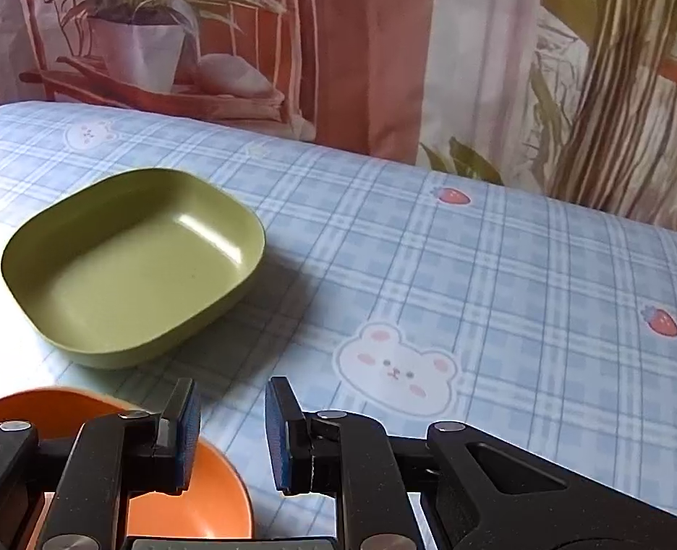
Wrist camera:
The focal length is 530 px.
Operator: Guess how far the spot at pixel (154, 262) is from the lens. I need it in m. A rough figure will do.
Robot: 0.33 metres
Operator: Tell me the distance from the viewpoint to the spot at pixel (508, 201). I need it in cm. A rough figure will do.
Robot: 41 centimetres
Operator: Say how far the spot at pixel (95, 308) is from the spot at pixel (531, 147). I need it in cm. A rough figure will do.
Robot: 40 centimetres
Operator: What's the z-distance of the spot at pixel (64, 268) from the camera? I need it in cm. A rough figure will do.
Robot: 32 centimetres
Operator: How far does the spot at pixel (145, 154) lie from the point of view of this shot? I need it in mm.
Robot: 430 millimetres
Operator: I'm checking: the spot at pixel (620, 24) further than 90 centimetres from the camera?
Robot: Nope
